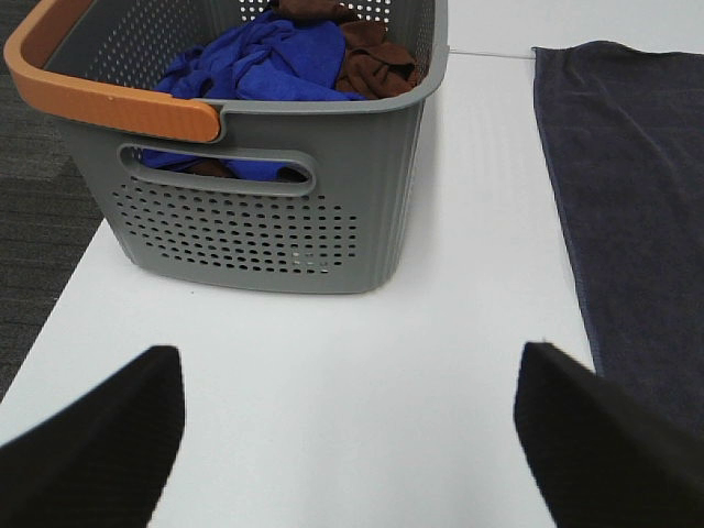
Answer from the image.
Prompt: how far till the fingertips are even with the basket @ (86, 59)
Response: 32.6 cm.

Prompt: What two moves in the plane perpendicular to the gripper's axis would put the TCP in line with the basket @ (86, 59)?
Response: Left: 19.0 cm; up: 5.3 cm.

